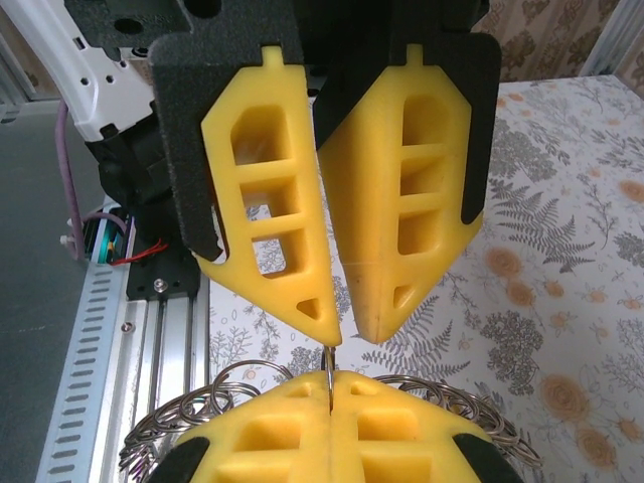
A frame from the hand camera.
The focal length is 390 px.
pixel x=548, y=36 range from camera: 70 cm
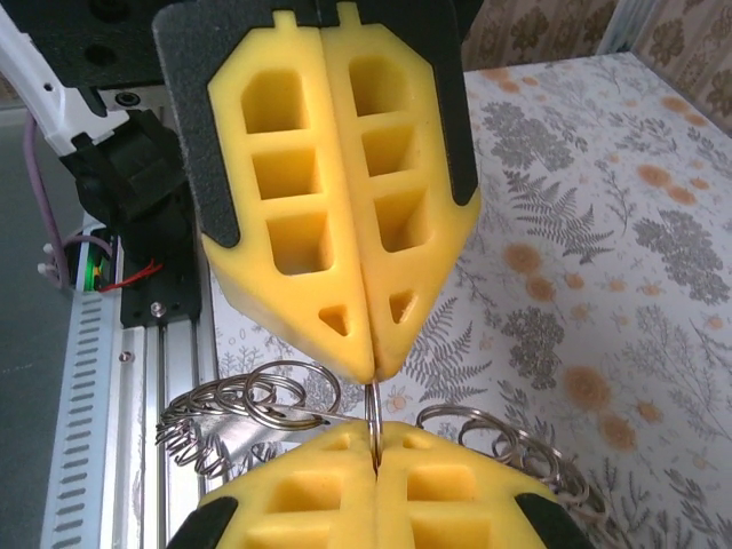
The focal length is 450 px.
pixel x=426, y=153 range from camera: 8 cm
